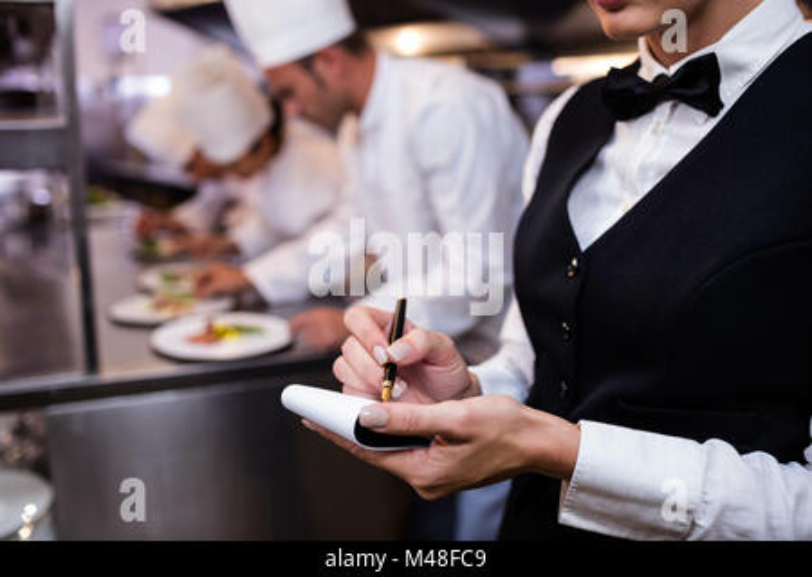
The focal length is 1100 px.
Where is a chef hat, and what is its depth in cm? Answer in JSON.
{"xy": [221, 105], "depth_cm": 266.0}
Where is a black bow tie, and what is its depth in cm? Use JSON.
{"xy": [664, 89], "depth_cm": 109.8}
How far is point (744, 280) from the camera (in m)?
1.032
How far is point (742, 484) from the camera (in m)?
1.019
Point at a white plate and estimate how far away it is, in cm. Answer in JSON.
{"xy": [228, 348], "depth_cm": 174.3}
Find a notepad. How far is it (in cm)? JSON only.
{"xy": [343, 417], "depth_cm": 97.6}
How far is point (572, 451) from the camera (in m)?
1.026
